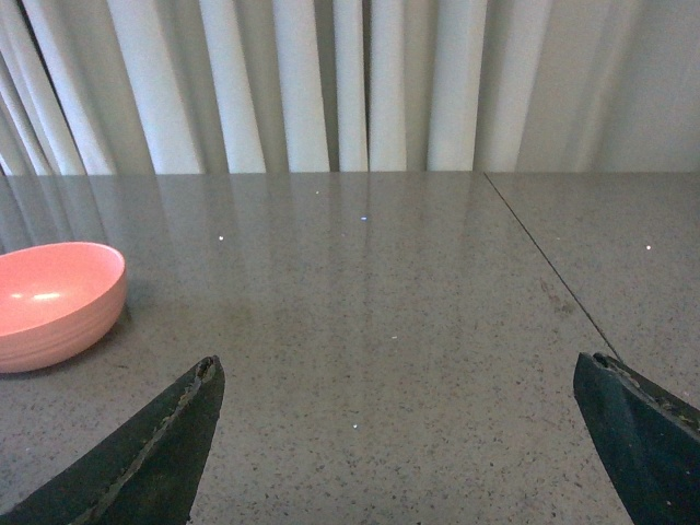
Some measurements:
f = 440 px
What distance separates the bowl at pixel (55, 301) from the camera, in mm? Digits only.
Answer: 373
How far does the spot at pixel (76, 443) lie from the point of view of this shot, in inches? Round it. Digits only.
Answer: 10
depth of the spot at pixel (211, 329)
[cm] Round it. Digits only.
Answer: 36
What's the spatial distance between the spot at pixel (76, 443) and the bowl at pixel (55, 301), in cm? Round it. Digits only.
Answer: 16
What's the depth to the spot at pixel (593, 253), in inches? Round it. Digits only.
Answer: 18
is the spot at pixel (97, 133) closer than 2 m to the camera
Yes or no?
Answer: yes
